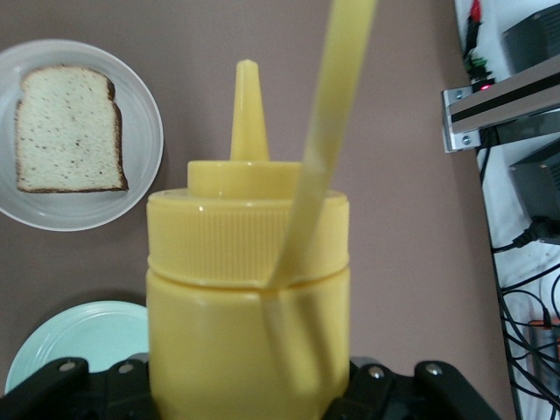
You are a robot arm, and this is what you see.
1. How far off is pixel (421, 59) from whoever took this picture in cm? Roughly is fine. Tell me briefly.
Pixel (421, 59) sits about 44 cm away.
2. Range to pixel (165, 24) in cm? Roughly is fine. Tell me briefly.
39 cm.
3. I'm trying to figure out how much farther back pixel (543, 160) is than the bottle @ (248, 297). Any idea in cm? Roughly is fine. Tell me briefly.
Estimated 35 cm.
